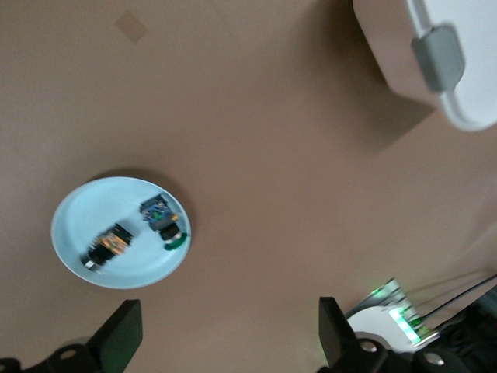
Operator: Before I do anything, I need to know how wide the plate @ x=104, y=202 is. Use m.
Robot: 0.188 meters
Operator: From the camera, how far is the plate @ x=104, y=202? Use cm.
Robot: 42.3 centimeters
